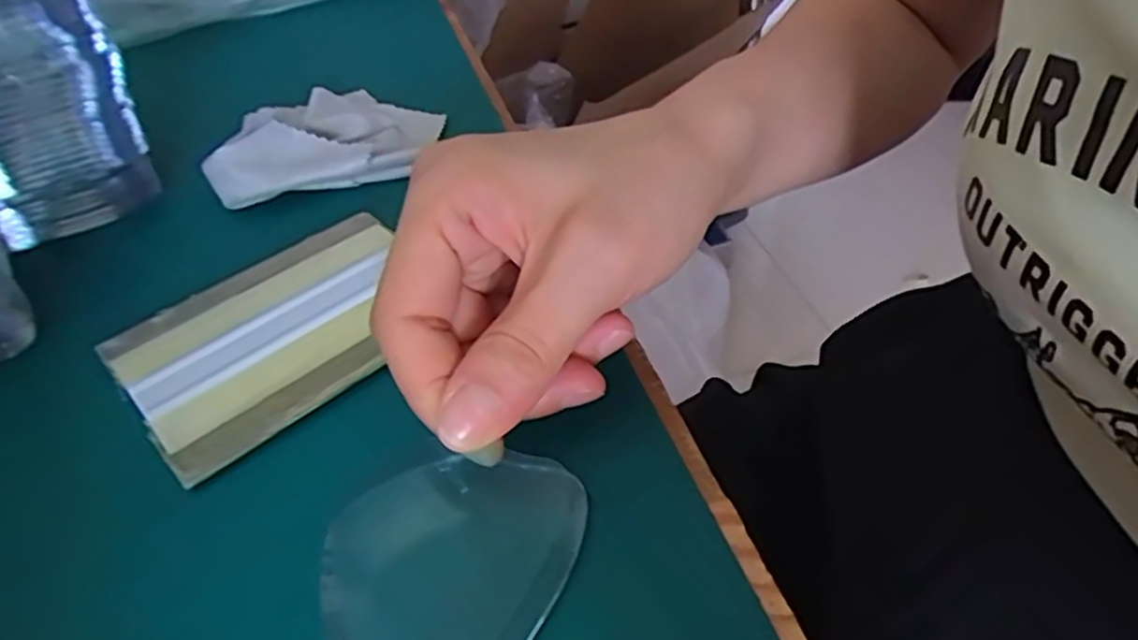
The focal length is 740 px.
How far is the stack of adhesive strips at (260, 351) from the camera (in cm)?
23.9
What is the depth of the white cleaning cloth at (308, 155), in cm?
31.2
